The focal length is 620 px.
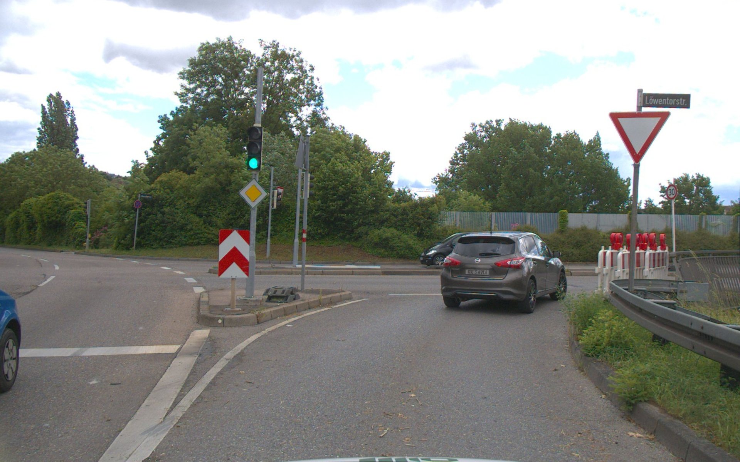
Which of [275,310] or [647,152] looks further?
[275,310]

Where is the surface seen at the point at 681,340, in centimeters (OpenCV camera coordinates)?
(291, 103, 592)

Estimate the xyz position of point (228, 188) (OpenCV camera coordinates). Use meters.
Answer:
(-7.88, -1.99, 33.17)

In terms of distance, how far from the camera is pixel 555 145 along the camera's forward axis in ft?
187

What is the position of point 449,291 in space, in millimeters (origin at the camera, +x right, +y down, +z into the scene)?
(1386, 1152, 11693)

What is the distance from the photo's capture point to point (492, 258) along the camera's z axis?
38.0 feet

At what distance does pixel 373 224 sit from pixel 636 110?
2355cm

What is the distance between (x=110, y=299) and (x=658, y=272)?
1081 centimetres

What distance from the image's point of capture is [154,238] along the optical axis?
33.4m

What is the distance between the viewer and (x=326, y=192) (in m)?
32.1

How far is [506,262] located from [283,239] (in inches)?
877

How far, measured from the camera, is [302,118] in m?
42.2

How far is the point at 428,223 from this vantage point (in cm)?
3220

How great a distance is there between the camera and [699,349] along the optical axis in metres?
5.55

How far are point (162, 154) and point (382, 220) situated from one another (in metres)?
18.1

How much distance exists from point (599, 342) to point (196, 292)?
9.86 m

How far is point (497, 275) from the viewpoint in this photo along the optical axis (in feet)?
37.4

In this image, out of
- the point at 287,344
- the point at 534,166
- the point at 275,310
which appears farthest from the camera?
the point at 534,166

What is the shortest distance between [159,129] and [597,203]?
43.8m

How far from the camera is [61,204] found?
4637 centimetres

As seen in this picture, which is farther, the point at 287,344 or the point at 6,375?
the point at 287,344

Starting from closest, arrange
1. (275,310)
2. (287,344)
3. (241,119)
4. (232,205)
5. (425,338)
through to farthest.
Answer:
(287,344) → (425,338) → (275,310) → (232,205) → (241,119)

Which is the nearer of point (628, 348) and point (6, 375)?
point (6, 375)
